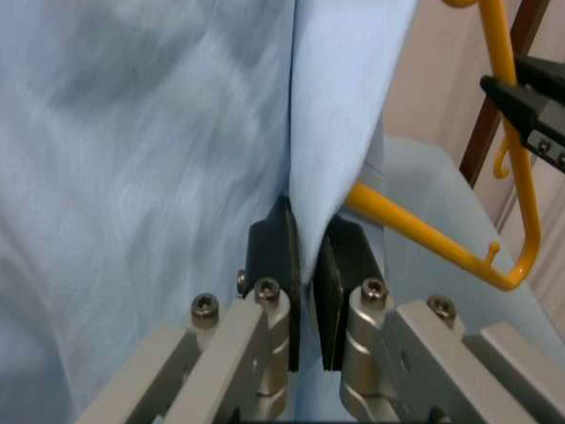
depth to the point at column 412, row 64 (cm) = 75.7
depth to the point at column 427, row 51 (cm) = 75.6
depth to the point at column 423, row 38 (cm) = 74.0
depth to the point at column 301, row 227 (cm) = 12.0
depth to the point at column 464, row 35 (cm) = 77.1
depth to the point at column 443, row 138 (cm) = 87.6
